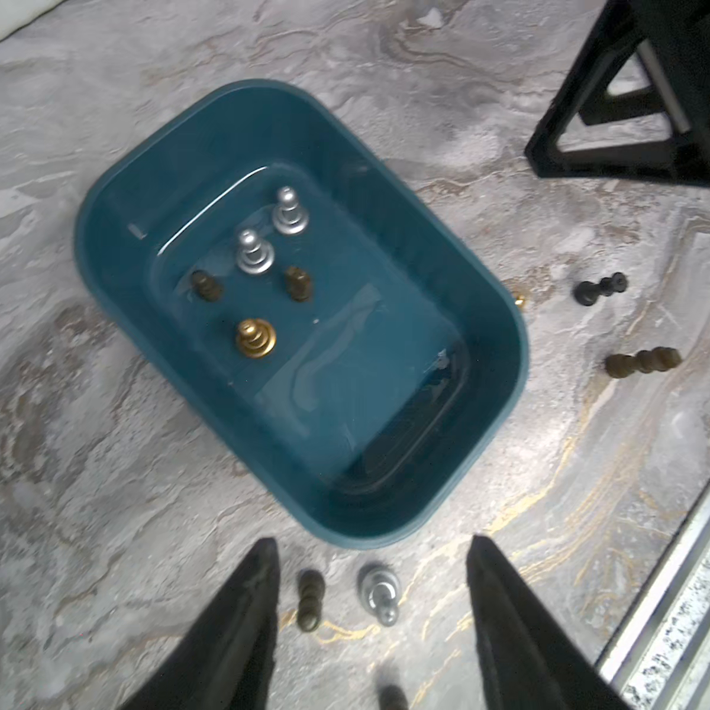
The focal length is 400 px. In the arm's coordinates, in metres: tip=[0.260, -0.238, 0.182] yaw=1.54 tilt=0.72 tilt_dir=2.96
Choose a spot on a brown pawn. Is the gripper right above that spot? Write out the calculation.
Brown pawn: at (664, 358)
Spot straight below the gripper: (345, 484)
Offset right in the image ≈ 0.198 m
Offset up in the image ≈ 0.071 m
Image right, in the arm's axes = (cos(yaw), sin(yaw)) = (cos(1.54), sin(1.54)) = (0.031, 1.000)
Image up, in the arm's axes = (-sin(yaw), cos(yaw)) = (-1.000, 0.031)
Move = offset right × image right + offset up × image up = 0.198 × (0.031, 1.000) + 0.071 × (-1.000, 0.031) = (-0.065, 0.200) m
Goal = tip + move = (0.260, -0.238) + (-0.065, 0.200) = (0.195, -0.038) m
Distance to move = √((-0.065)² + 0.200²) = 0.210 m
Lined up (within 0.02 m)? 0.210 ≥ 0.02, so no
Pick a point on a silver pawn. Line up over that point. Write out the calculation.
Silver pawn: at (289, 215)
Spot straight below the gripper: (345, 484)
Offset right in the image ≈ -0.041 m
Offset up in the image ≈ 0.166 m
Image right, in the arm's axes = (cos(yaw), sin(yaw)) = (cos(1.54), sin(1.54)) = (0.031, 1.000)
Image up, in the arm's axes = (-sin(yaw), cos(yaw)) = (-1.000, 0.031)
Move = offset right × image right + offset up × image up = -0.041 × (0.031, 1.000) + 0.166 × (-1.000, 0.031) = (-0.167, -0.036) m
Goal = tip + move = (0.260, -0.238) + (-0.167, -0.036) = (0.093, -0.274) m
Distance to move = √((-0.167)² + (-0.036)²) = 0.171 m
Lined up to begin with (within 0.02 m)? 0.171 ≥ 0.02, so no
